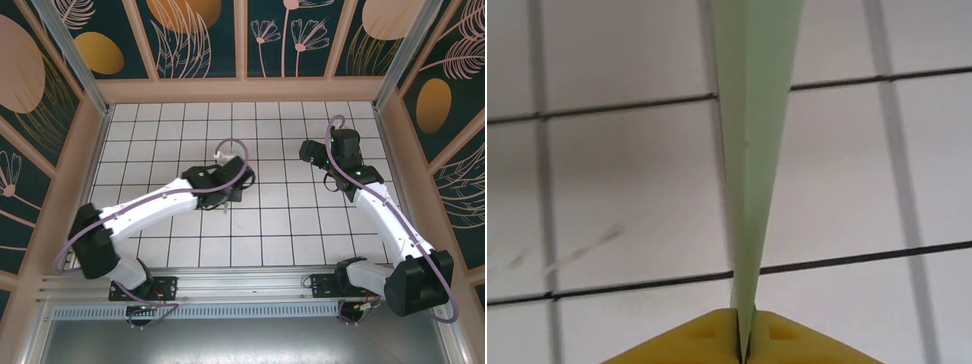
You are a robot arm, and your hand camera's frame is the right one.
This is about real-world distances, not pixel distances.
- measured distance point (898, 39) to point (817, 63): 2.0 inches.
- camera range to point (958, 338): 9.6 inches.
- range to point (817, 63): 10.2 inches.
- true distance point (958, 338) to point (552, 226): 9.1 inches.
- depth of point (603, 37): 10.3 inches.
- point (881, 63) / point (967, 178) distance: 3.2 inches.
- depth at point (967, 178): 10.0 inches.
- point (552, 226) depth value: 9.8 inches.
